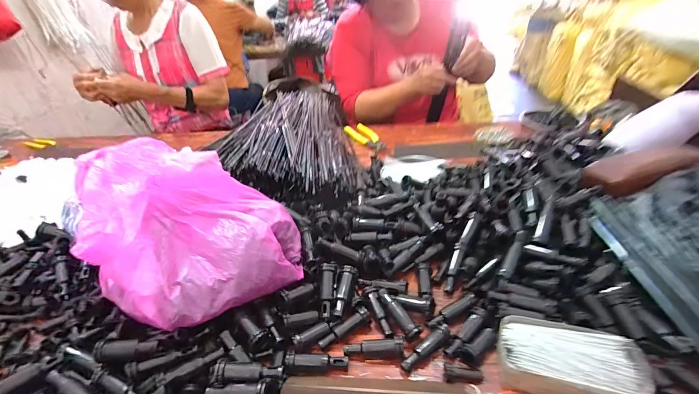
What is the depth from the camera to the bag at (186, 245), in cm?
40.6
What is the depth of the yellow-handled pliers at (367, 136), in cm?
84.8
